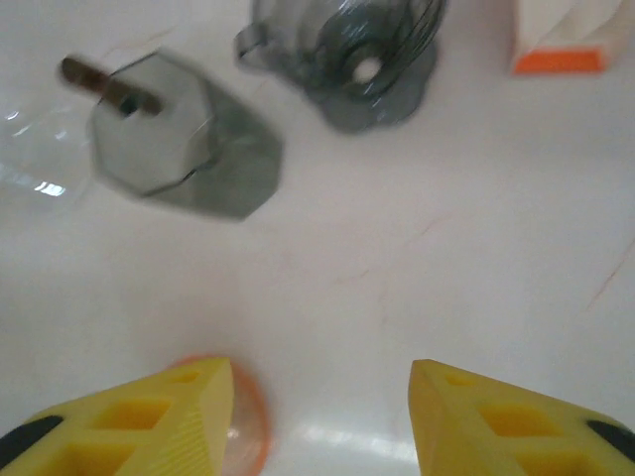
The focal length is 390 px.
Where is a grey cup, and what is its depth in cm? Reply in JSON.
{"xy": [174, 149], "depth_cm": 21.0}
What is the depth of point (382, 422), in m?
0.26
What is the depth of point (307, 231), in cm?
28.5
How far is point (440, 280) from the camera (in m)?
0.26
